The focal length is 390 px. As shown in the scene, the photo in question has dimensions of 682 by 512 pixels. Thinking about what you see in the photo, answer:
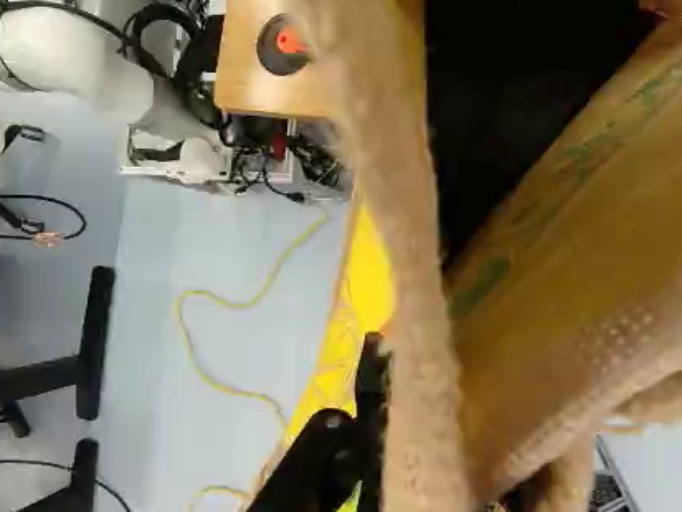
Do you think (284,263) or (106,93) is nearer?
(106,93)

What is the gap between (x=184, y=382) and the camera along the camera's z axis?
5.246 feet

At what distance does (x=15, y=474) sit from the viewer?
6.333 feet

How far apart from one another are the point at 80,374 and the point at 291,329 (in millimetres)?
860

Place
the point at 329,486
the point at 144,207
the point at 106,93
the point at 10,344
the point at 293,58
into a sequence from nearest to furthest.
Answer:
the point at 329,486 → the point at 293,58 → the point at 106,93 → the point at 144,207 → the point at 10,344

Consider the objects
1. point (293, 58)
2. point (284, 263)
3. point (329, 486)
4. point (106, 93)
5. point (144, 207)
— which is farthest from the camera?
point (144, 207)

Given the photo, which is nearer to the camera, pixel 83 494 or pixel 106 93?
pixel 106 93

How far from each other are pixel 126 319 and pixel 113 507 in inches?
29.00

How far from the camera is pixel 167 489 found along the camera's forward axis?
1.62 m

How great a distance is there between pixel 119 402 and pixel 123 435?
0.416ft

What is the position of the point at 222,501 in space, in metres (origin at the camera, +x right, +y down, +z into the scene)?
(-0.412, 0.883, 1.525)

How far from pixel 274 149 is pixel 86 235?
3.939ft

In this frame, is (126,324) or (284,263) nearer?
(284,263)

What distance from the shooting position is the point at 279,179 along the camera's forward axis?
956 mm

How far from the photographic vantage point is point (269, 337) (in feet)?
4.79

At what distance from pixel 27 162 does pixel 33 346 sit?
0.78 m

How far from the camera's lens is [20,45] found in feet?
2.06

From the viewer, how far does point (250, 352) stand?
149.1 centimetres

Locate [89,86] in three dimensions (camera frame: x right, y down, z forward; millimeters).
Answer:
(-388, -267, 706)

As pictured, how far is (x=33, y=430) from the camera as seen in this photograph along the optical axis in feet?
6.22

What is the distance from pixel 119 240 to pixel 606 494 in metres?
1.79

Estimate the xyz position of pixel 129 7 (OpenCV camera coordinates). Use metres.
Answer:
(-0.440, -0.529, 0.932)

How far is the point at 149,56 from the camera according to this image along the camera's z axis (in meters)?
0.93
